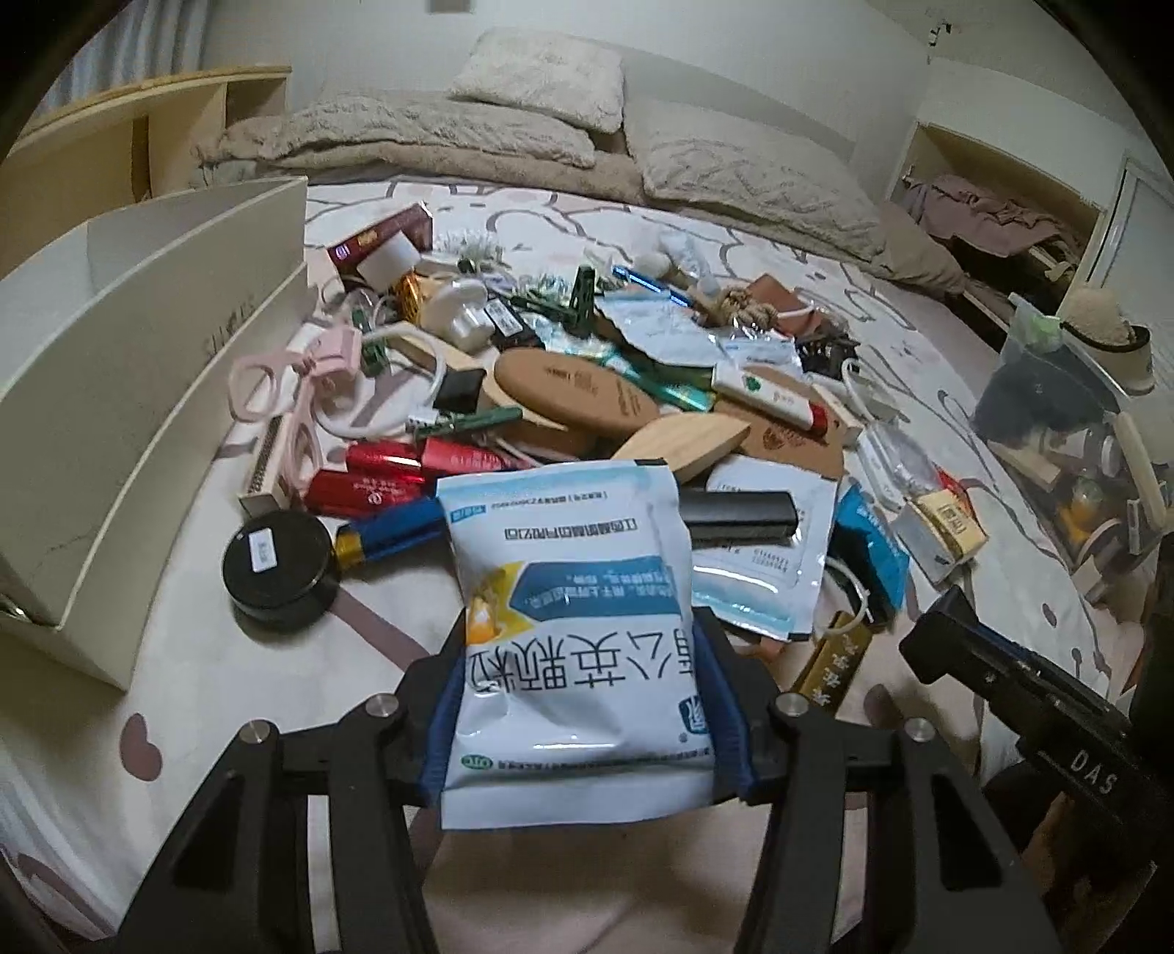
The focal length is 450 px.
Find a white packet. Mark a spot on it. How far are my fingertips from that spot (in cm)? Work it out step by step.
Where the fingertips would meet: pixel (581, 621), depth ≈ 13.1 cm
White packet: pixel (580, 720), depth ≈ 8.5 cm
Ahead = object depth − fingertip depth = 8.5 − 13.1 = -4.6 cm
Right of the fingertips ≈ 0.0 cm
Down from the fingertips ≈ 0.9 cm
Total distance = √(ahead² + right² + down²) = √((-4.6)² + 0.0² + 0.9²) = 4.7 cm
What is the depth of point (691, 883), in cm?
10.6
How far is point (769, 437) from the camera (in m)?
0.25
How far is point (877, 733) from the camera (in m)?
0.07
